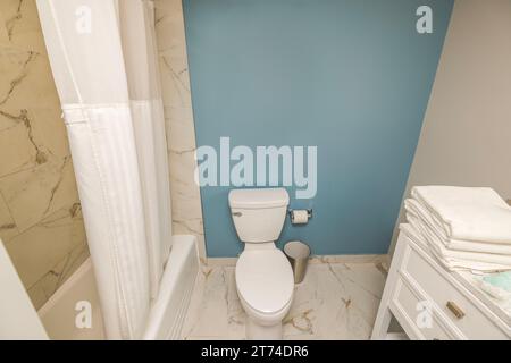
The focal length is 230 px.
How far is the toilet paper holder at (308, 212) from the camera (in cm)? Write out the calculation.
Endpoints: (288, 213), (312, 213)
Actual size ≈ 17.5 cm
Size in the image = 312 - 288 = 24 px
Depth = focal length · actual size / size in the image = 230 · 17.5 / 24 = 167.7 cm
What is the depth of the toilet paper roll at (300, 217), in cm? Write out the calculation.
Endpoints: (290, 216), (310, 216)
Actual size ≈ 13.7 cm
Size in the image = 310 - 290 = 20 px
Depth = focal length · actual size / size in the image = 230 · 13.7 / 20 = 157.6 cm
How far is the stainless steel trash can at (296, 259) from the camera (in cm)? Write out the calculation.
Endpoints: (288, 241), (302, 281)
Actual size ≈ 30.2 cm
Size in the image = √((302 - 288)² + (281 - 241)²) = 42 px
Depth = focal length · actual size / size in the image = 230 · 30.2 / 42 = 165.4 cm
